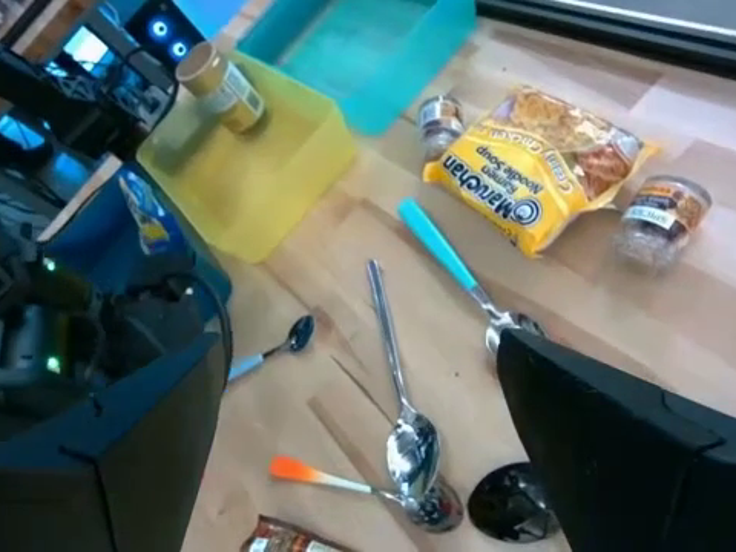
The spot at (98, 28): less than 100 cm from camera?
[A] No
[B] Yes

A

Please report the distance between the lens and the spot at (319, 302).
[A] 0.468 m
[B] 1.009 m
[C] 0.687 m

A

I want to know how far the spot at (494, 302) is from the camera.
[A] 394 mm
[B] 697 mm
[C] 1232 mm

A

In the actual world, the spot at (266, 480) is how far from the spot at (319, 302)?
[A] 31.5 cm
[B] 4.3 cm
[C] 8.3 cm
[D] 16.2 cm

D

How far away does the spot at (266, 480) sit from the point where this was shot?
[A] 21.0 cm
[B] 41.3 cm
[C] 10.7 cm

B

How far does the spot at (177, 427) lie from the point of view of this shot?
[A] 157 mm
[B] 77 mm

B

